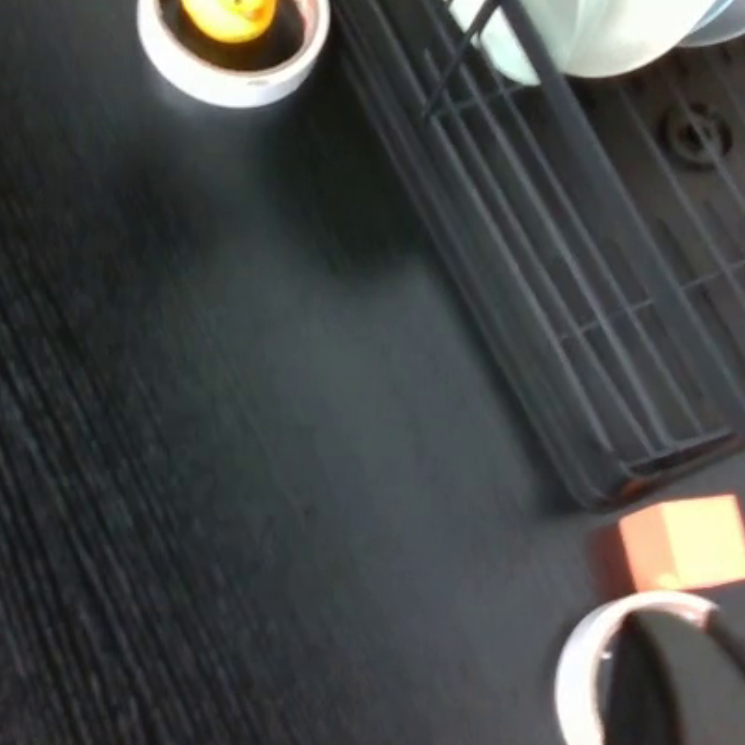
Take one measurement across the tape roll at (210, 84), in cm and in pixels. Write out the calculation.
Physical size ~ 9.5 cm
Opposite edges: (138, 15), (330, 15)
Size in pixels = 330 - 138 = 192 px
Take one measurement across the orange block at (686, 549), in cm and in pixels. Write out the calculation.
Physical size ~ 3.8 cm
Opposite edges: (677, 501), (694, 588)
Size in pixels = sqrt((694 - 677)**2 + (588 - 501)**2) = 89 px
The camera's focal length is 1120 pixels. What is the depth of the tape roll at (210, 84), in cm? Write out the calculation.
Distance = focal length * physical size / size in pixels = 1120 * 9.5 / 192 = 55.4 cm
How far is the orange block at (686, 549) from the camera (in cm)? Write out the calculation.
Distance = focal length * physical size / size in pixels = 1120 * 3.8 / 89 = 47.8 cm
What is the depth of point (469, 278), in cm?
54.5
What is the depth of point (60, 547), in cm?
47.6
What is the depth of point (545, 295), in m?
0.544
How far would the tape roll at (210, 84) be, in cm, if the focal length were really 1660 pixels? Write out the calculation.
Distance = focal length * physical size / size in pixels = 1660 * 9.5 / 192 = 82.1 cm
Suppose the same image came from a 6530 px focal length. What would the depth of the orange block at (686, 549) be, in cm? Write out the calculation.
Distance = focal length * physical size / size in pixels = 6530 * 3.8 / 89 = 278.8 cm
